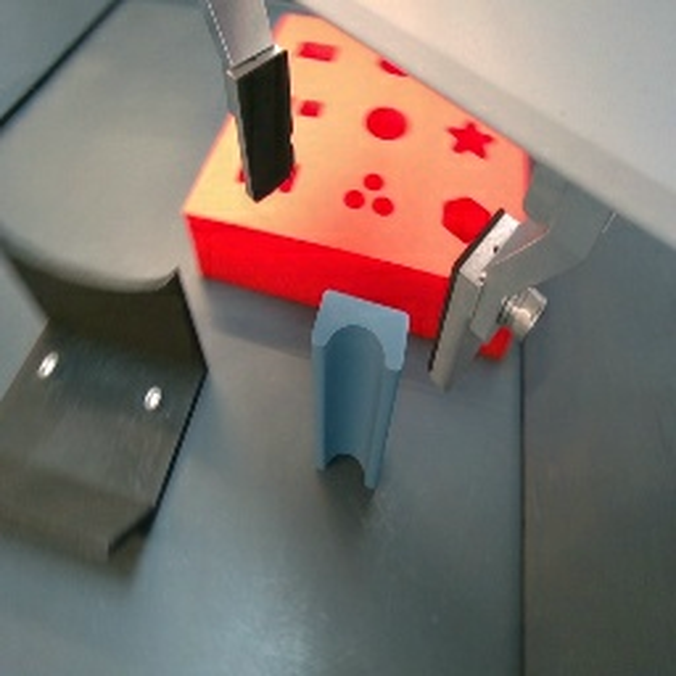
(1) Of the two, the surface at (225, 33) and the surface at (529, 497), which one is farther back? Use a full sentence.
Solution: In this photo, of the surface at (225, 33) and the surface at (529, 497), the more distant one is the surface at (529, 497).
(2) Need depth of the surface at (407, 405) from the camera. Use inches. Use a full sentence.
Solution: In camera coordinates, the surface at (407, 405) has a depth of 10.7 in.
(3) In terms of distance to the camera, which is greater: the surface at (579, 334) or the surface at (157, 202)? Use a full sentence.
Solution: Looking at the surface at (579, 334) and the surface at (157, 202), the one further back is the surface at (157, 202).
(4) distance the surface at (130, 331) and the surface at (225, 33)
Use inches. Use a full sentence.
Solution: The distance of the surface at (130, 331) from the surface at (225, 33) is about 6.9 in.
(5) what is distance between the surface at (529, 497) and the surface at (407, 405)
Use inches. Use a full sentence.
Solution: The 3D distance between the surface at (529, 497) and the surface at (407, 405) comes to 3.2 in.
(6) Work out how far the surface at (130, 331) is from the camera's viewpoint. Use inches. Use a full sentence.
Solution: The estimated depth of the surface at (130, 331) from the camera is 10.3 in.
